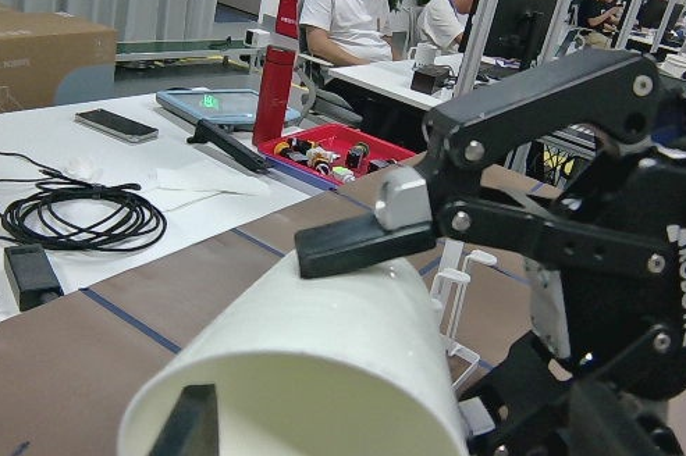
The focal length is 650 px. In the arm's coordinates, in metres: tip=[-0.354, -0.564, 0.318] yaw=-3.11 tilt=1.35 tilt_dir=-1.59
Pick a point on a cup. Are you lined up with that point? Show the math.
Cup: pixel (305, 389)
Going straight down, the gripper lands at: (401, 402)
Error right in the image ≈ -0.022 m
Error up in the image ≈ 0.017 m
Image right, in the arm's axes = (cos(yaw), sin(yaw)) = (cos(-3.11), sin(-3.11)) = (-1.000, -0.032)
Image up, in the arm's axes = (-sin(yaw), cos(yaw)) = (0.032, -1.000)
Move = error right × image right + error up × image up = -0.022 × (-1.000, -0.032) + 0.017 × (0.032, -1.000) = (0.023, -0.016) m
Target = tip + move = (-0.354, -0.564) + (0.023, -0.016) = (-0.331, -0.580) m
Distance to move = √(0.023² + (-0.016)²) = 0.028 m
Lined up (within 0.02 m)? 0.028 ≥ 0.02, so no
